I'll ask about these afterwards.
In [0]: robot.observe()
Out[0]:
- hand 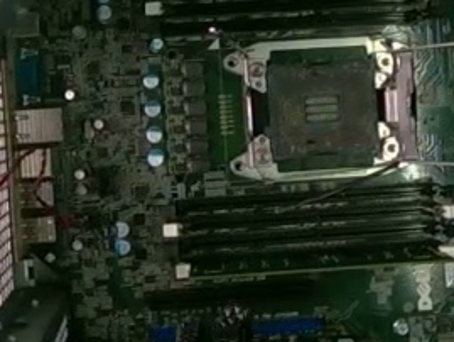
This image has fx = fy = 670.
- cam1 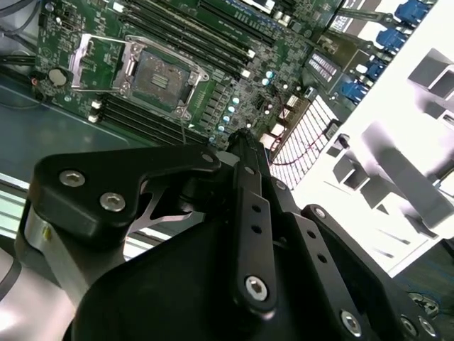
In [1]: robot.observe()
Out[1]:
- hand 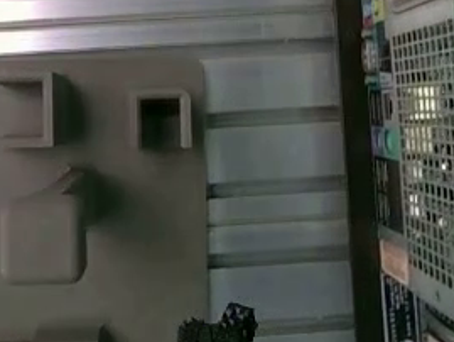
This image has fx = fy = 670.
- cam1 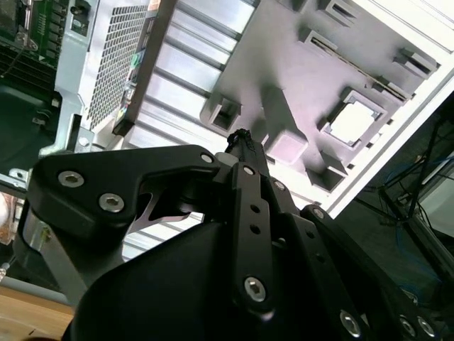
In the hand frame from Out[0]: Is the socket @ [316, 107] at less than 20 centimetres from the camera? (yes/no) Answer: No
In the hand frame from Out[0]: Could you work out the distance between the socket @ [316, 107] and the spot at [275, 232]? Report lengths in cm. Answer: Approximately 7.1 centimetres
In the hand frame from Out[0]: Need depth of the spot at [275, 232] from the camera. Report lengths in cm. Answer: Approximately 37.0 centimetres
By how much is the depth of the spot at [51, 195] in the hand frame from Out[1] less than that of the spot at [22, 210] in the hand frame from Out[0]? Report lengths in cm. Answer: 10.0 centimetres
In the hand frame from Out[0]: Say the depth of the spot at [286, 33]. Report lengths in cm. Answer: Approximately 36.1 centimetres
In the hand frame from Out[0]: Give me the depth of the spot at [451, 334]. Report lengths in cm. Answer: Approximately 38.8 centimetres
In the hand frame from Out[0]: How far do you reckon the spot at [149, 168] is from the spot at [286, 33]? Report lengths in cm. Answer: Approximately 10.4 centimetres
